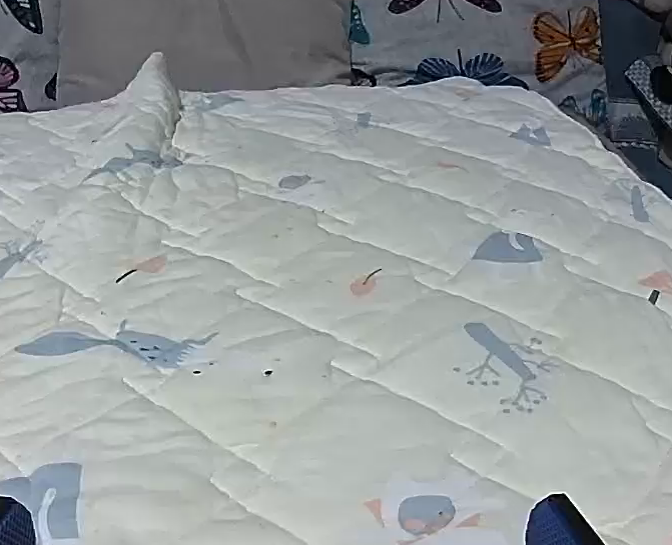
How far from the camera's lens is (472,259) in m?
0.351

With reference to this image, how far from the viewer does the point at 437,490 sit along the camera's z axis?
22.3cm

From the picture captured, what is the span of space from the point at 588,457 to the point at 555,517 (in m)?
0.155

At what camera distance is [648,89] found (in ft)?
4.096

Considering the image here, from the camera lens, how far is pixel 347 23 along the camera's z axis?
1.124 metres

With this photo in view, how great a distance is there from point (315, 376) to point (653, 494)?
0.157m

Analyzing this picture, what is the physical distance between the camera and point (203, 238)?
36.2 centimetres

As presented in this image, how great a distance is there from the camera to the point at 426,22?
1.113 meters

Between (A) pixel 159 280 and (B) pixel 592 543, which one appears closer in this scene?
(B) pixel 592 543

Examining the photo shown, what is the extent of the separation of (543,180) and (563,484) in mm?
276

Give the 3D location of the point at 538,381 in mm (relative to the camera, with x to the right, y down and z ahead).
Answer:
(94, 49, 272)

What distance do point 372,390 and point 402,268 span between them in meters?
0.096

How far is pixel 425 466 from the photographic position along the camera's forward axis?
23.2cm

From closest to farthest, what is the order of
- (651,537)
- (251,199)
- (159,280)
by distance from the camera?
(651,537) < (159,280) < (251,199)

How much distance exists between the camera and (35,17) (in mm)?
1052

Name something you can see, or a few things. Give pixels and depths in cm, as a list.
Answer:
- quilt (238, 349): 28.5 cm

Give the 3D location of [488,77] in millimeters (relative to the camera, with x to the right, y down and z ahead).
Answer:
(301, -384, 1146)

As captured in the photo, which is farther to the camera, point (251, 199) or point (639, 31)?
point (639, 31)
